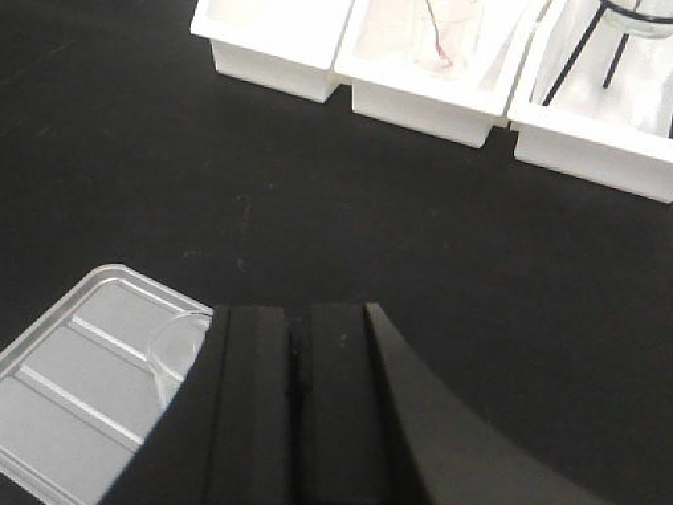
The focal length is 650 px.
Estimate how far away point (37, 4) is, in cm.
81.4
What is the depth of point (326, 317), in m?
0.106
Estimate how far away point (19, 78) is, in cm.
67.9
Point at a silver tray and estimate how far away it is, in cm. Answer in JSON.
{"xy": [66, 403], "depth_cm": 38.7}
